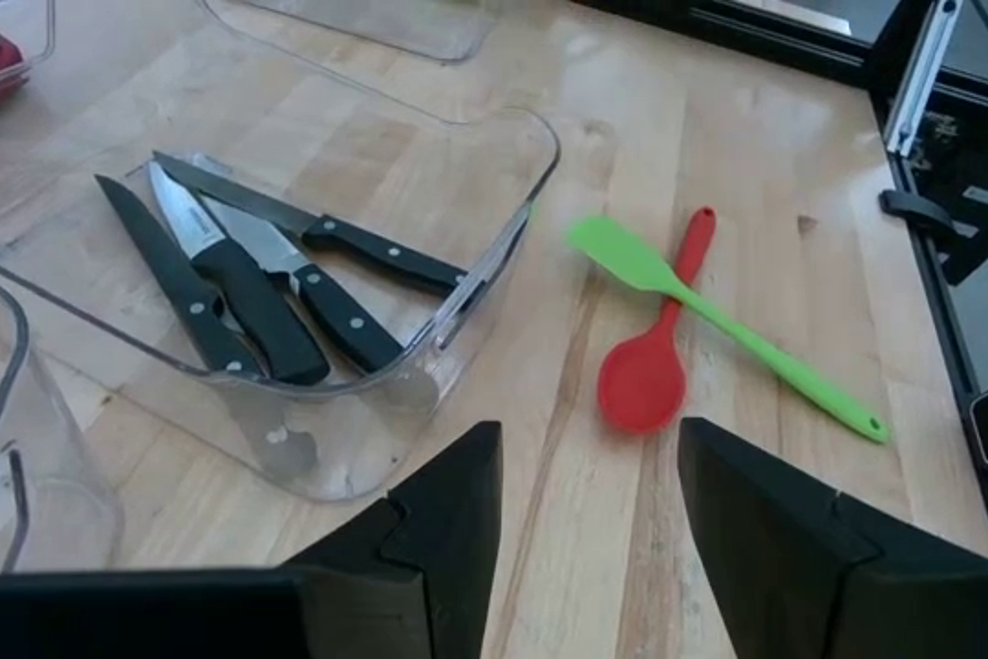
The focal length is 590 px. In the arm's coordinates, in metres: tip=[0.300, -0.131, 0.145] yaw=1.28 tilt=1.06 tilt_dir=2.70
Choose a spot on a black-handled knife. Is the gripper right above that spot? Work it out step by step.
Black-handled knife: at (354, 330)
Going straight down, the gripper lands at: (466, 627)
Error right in the image ≈ -0.061 m
Error up in the image ≈ 0.116 m
Image right, in the arm's axes = (cos(yaw), sin(yaw)) = (cos(1.28), sin(1.28)) = (0.287, 0.958)
Image up, in the arm's axes = (-sin(yaw), cos(yaw)) = (-0.958, 0.287)
Move = error right · image right + error up · image up = -0.061 · (0.287, 0.958) + 0.116 · (-0.958, 0.287) = (-0.129, -0.025) m
Target = tip + move = (0.300, -0.131) + (-0.129, -0.025) = (0.171, -0.156) m
Distance to move = √((-0.129)² + (-0.025)²) = 0.131 m
Lined up (within 0.02 m)? 0.131 ≥ 0.02, so no
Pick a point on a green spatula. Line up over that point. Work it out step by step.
Green spatula: at (619, 249)
Going straight down, the gripper lands at: (466, 627)
Error right in the image ≈ 0.068 m
Error up in the image ≈ 0.191 m
Image right, in the arm's axes = (cos(yaw), sin(yaw)) = (cos(1.28), sin(1.28)) = (0.287, 0.958)
Image up, in the arm's axes = (-sin(yaw), cos(yaw)) = (-0.958, 0.287)
Move = error right · image right + error up · image up = 0.068 · (0.287, 0.958) + 0.191 · (-0.958, 0.287) = (-0.163, 0.120) m
Target = tip + move = (0.300, -0.131) + (-0.163, 0.120) = (0.137, -0.011) m
Distance to move = √((-0.163)² + 0.120²) = 0.202 m
Already lined up (within 0.02 m)? 0.202 ≥ 0.02, so no
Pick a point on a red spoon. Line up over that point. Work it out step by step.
Red spoon: at (643, 376)
Going straight down, the gripper lands at: (466, 627)
Error right in the image ≈ 0.075 m
Error up in the image ≈ 0.112 m
Image right, in the arm's axes = (cos(yaw), sin(yaw)) = (cos(1.28), sin(1.28)) = (0.287, 0.958)
Image up, in the arm's axes = (-sin(yaw), cos(yaw)) = (-0.958, 0.287)
Move = error right · image right + error up · image up = 0.075 · (0.287, 0.958) + 0.112 · (-0.958, 0.287) = (-0.086, 0.104) m
Target = tip + move = (0.300, -0.131) + (-0.086, 0.104) = (0.214, -0.027) m
Distance to move = √((-0.086)² + 0.104²) = 0.135 m
Already lined up (within 0.02 m)? 0.135 ≥ 0.02, so no
